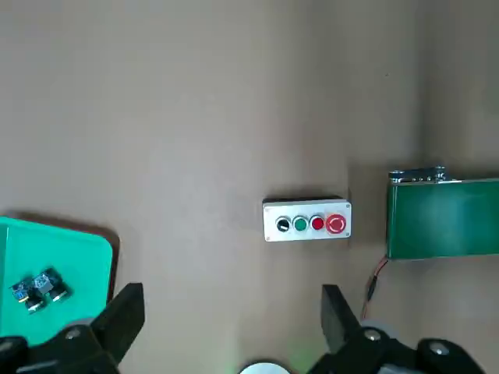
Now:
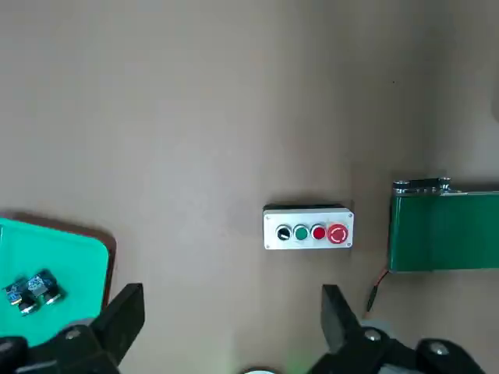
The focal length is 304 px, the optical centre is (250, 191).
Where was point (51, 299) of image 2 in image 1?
[58, 296]
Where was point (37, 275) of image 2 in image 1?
[43, 273]
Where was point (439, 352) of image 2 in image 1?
on the gripper
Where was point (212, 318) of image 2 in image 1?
[215, 311]
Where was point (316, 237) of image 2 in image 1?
[314, 227]
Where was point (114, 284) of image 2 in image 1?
[118, 281]
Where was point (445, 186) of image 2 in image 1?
[440, 175]
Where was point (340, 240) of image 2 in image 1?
[338, 230]
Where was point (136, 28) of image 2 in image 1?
[134, 29]
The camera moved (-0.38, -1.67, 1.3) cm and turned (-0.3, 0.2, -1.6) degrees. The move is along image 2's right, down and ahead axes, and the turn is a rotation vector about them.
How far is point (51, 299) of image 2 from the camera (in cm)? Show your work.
Same point in image 1: (58, 296)
Lens distortion: small
Without the rotation = (58, 296) rotated by (0.3, -0.2, 1.6) degrees = (54, 289)
Disparity in y = 289 - 299 = -10 px
Pixels from centre = 289 - 191 = 98 px
Depth = (focal length · move down - pixels from centre · move ahead) / disparity = (304 · (-1.67) - 98 · 1.3) / (-10) = (-507.68 - 127.4) / (-10) = -635.08 / (-10) = 63.5 cm
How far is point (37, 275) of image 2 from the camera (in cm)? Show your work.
Same point in image 1: (43, 273)
Lens distortion: small
Without the rotation = (43, 273) rotated by (0.3, -0.2, 1.6) degrees = (40, 266)
Disparity in y = 266 - 275 = -9 px, too small to triangulate
Depth by eye ≈ 64.7 cm
